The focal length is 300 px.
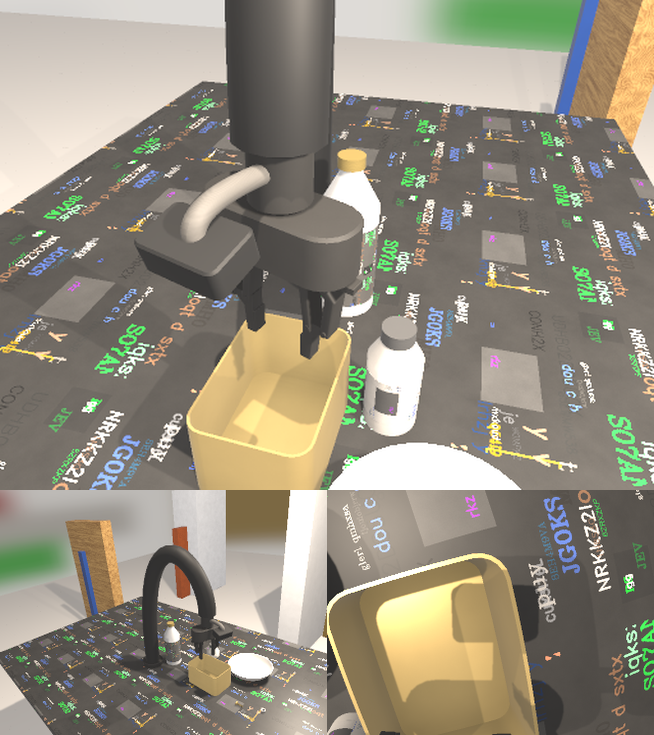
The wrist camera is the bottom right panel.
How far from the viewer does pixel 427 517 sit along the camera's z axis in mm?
223

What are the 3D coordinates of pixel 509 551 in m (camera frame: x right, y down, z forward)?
(0.016, -0.049, 0.240)

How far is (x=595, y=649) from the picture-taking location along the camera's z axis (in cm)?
26.9

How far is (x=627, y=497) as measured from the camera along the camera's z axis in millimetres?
254

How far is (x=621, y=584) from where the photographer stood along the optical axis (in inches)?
10.41

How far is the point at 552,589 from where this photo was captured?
0.252 metres

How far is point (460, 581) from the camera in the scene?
23.3cm

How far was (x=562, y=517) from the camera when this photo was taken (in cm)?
24.4

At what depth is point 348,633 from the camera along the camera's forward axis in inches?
6.86

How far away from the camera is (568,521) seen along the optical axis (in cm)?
24.6
